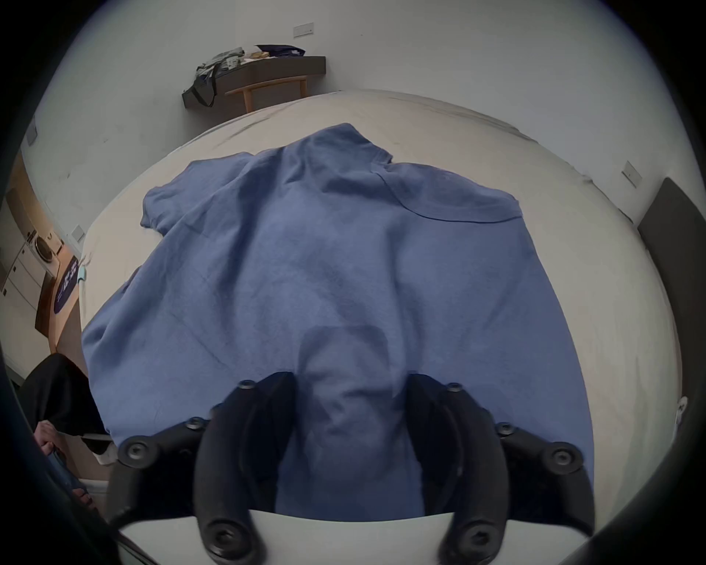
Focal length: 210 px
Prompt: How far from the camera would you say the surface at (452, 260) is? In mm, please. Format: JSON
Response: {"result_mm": 148}

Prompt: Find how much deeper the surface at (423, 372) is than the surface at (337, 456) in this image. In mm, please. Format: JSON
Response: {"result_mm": 26}

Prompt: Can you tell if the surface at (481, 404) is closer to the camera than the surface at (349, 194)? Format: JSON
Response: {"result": true}

